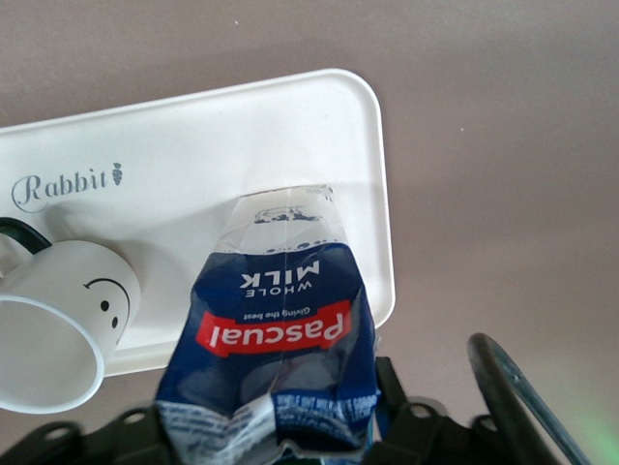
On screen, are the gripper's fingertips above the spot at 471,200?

no

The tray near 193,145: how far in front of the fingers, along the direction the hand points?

approx. 118 millimetres

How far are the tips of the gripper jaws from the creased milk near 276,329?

approx. 42 millimetres

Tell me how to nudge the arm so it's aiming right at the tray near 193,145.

left: 73 millimetres, up: 110 millimetres

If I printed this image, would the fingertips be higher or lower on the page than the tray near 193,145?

lower

